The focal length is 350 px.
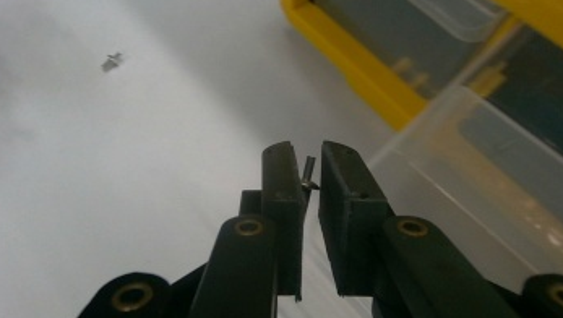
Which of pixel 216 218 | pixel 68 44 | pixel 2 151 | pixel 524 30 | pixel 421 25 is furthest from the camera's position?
pixel 68 44

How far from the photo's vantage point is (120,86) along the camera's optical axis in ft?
0.83

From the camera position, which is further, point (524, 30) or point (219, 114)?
point (219, 114)

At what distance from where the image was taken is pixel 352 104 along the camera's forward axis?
9.63 inches

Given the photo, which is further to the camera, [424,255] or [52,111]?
[52,111]

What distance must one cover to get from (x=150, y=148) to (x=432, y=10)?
0.18 metres

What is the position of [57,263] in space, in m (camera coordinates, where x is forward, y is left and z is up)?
(0.208, 0.135, -0.063)

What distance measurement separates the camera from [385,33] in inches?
8.23

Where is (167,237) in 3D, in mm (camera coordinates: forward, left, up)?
(213, 69, -48)

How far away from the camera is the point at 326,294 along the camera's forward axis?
0.20 m

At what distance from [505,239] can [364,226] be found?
0.18m

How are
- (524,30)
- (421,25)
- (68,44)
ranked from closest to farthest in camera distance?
(524,30)
(421,25)
(68,44)

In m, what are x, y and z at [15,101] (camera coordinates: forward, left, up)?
(0.252, 0.195, 0.042)

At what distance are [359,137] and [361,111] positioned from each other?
2.0 cm

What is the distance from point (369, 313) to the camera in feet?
0.64

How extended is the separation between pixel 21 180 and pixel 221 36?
172 millimetres

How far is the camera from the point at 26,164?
0.765 ft

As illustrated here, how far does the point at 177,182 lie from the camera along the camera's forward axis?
0.741ft

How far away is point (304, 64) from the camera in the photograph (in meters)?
0.26

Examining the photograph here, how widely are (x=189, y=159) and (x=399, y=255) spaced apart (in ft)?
0.61

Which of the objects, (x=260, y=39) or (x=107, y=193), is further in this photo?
(x=260, y=39)

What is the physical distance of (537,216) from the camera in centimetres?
20.0

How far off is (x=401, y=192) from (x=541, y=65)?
0.375ft
